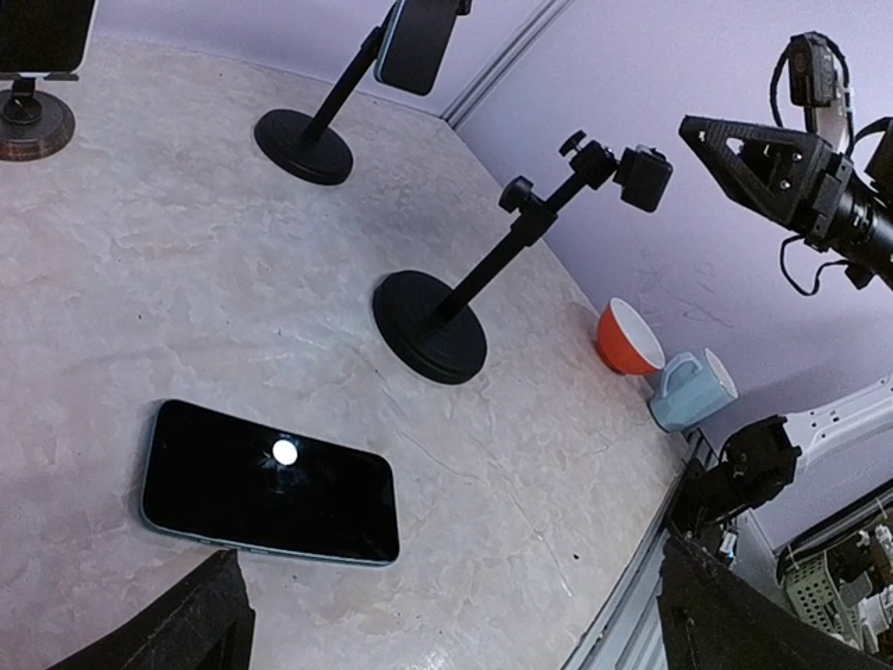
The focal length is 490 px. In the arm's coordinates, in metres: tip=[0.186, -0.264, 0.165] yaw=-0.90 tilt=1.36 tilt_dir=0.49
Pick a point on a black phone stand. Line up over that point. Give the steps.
Black phone stand: pixel (426, 321)
Going straight down, the gripper lands at: (237, 655)
Gap right in the image ≈ 0.087 m
Gap up in the image ≈ 0.274 m
Image right, in the arm's axes = (cos(yaw), sin(yaw)) = (cos(-0.90), sin(-0.90)) = (0.622, -0.783)
Image up, in the arm's axes = (-sin(yaw), cos(yaw)) = (0.783, 0.622)
Move = gap right × image right + gap up × image up = 0.087 × (0.622, -0.783) + 0.274 × (0.783, 0.622) = (0.269, 0.102) m
Target = tip + move = (0.186, -0.264) + (0.269, 0.102) = (0.455, -0.162) m
Length of the move = √(0.269² + 0.102²) = 0.288 m
Already lined up (within 0.02 m)? 0.288 ≥ 0.02, so no
